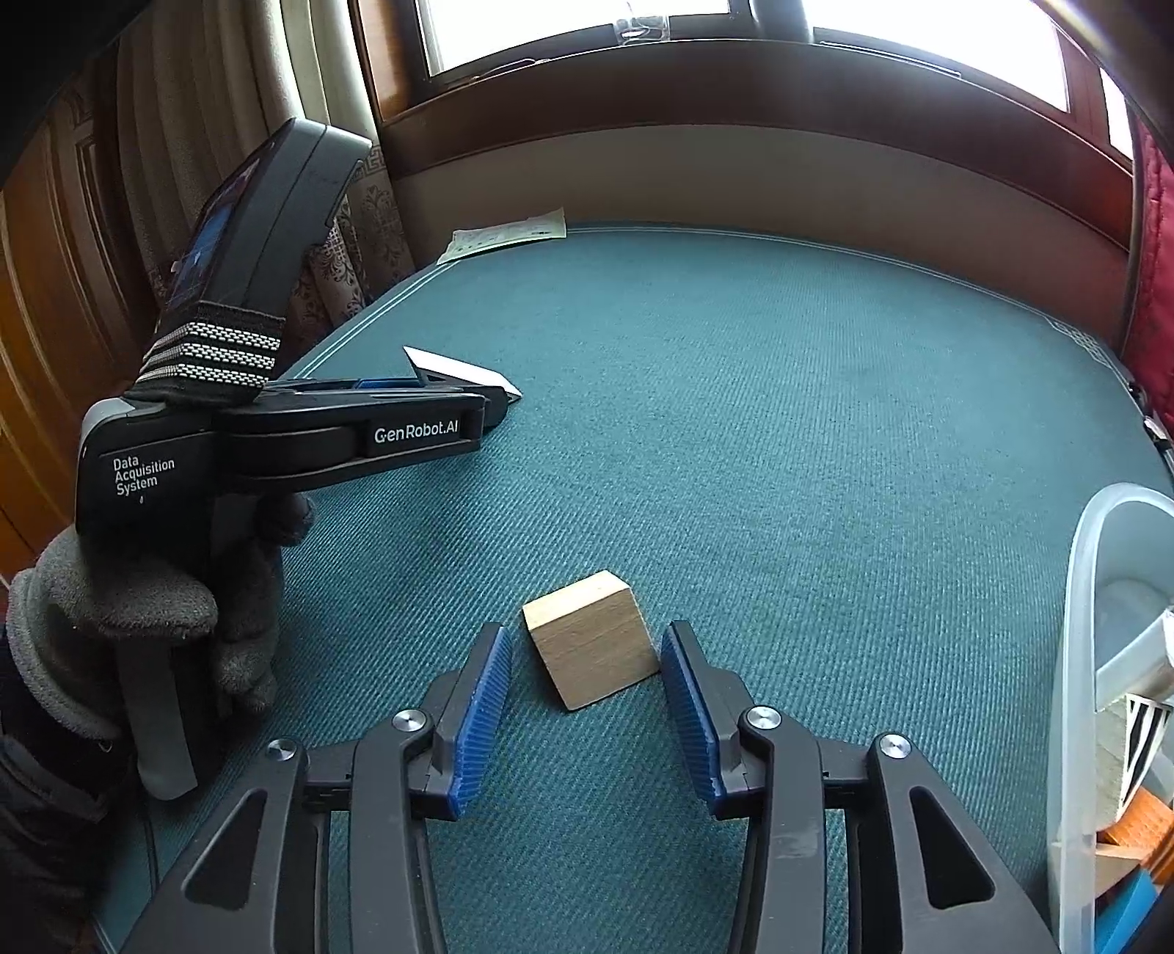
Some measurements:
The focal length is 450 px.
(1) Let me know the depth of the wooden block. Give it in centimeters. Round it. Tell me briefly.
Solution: That's 12 centimetres.
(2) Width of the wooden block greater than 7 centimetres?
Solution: no
